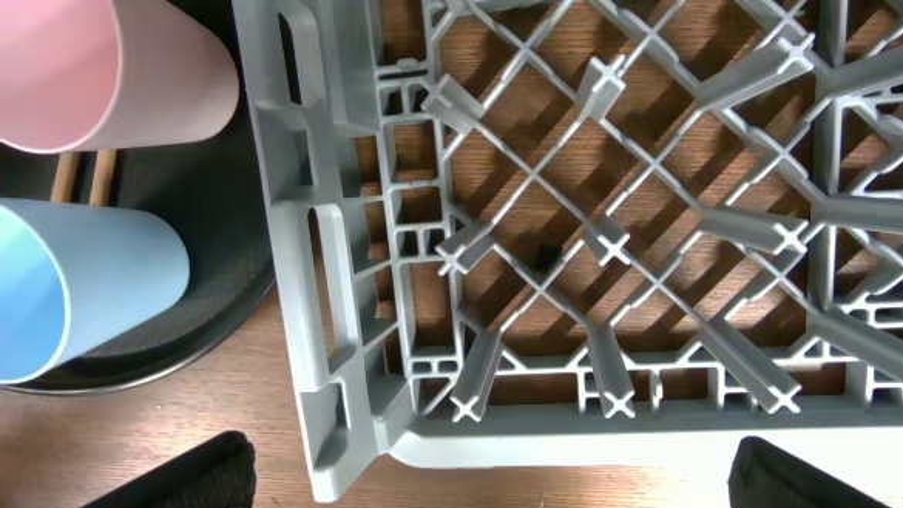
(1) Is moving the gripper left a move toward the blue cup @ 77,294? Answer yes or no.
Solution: Yes.
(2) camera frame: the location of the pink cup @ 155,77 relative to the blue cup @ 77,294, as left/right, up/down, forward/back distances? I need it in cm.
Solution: Right: 3.8 cm / up: 8.2 cm / back: 1.0 cm.
